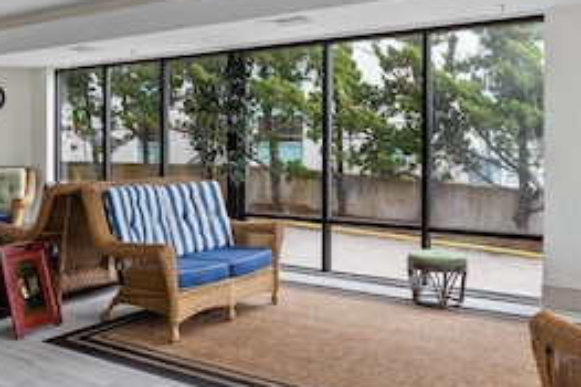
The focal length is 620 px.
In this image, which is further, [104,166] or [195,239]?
[104,166]

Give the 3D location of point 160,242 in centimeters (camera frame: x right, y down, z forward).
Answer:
(-99, 35, 462)

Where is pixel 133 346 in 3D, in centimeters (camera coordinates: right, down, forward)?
(-101, 96, 398)

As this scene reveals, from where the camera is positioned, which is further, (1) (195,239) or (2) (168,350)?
(1) (195,239)

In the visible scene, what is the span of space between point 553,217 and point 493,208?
25.7 inches

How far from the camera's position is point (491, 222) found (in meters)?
5.71

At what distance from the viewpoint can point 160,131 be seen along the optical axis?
772cm

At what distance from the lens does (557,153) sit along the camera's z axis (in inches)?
198

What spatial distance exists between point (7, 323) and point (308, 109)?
11.7ft

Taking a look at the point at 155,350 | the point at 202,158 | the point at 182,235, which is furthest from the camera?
the point at 202,158

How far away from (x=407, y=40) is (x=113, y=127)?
417 cm

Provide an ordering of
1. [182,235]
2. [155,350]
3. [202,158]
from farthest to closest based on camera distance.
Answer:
[202,158], [182,235], [155,350]

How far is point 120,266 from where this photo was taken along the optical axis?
4.69 m

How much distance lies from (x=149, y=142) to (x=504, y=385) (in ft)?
18.0

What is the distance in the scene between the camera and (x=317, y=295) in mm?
5432

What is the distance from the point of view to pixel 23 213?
8151 millimetres

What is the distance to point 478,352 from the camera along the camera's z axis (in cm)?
405

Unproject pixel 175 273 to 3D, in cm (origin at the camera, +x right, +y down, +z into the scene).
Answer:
(-76, 50, 403)

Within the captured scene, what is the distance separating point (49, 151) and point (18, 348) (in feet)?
16.8

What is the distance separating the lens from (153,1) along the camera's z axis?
5624 millimetres

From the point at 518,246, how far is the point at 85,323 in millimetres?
3626

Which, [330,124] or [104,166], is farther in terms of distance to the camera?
[104,166]

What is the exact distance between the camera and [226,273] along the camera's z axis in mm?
4451
